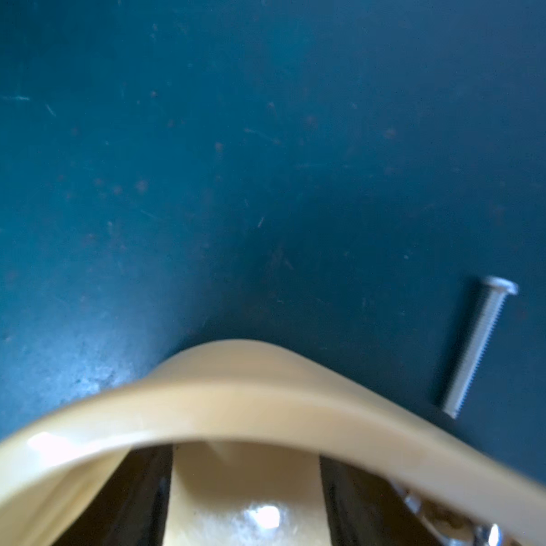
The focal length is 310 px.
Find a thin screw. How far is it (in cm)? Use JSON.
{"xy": [502, 287], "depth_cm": 9.9}
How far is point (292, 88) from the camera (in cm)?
10.1
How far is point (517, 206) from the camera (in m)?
0.10
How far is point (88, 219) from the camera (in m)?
0.10
